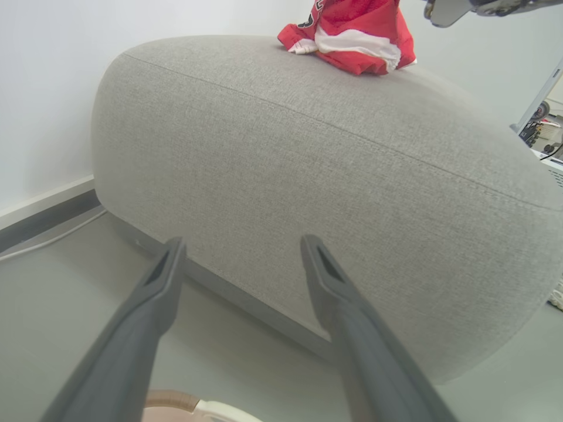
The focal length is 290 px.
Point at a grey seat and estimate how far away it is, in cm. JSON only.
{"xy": [318, 176], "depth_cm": 25.8}
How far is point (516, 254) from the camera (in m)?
0.221
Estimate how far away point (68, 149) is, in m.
0.504
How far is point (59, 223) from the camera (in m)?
0.536
